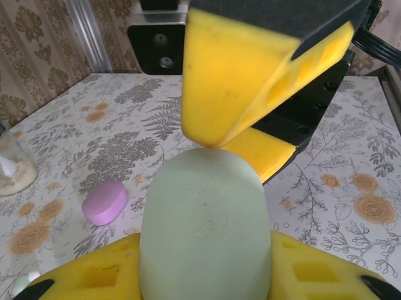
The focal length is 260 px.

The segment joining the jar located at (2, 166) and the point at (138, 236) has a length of 37 centimetres.
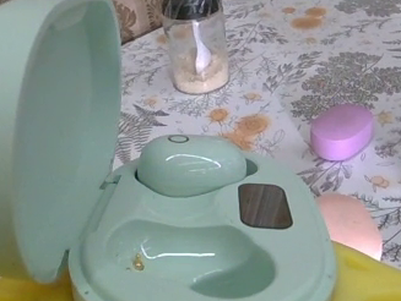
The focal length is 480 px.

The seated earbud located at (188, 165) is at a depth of 9 centimetres.
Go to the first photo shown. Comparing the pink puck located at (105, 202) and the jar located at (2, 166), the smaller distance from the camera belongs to the pink puck.
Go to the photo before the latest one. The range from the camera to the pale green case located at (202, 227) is 7 centimetres.
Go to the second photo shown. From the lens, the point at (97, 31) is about 9 centimetres away.
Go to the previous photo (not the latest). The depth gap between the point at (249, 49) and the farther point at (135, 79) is 59 centimetres.
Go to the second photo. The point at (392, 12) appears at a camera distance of 62 centimetres.
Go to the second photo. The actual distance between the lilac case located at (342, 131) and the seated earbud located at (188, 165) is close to 32 centimetres.
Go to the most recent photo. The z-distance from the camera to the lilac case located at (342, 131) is 39 centimetres.
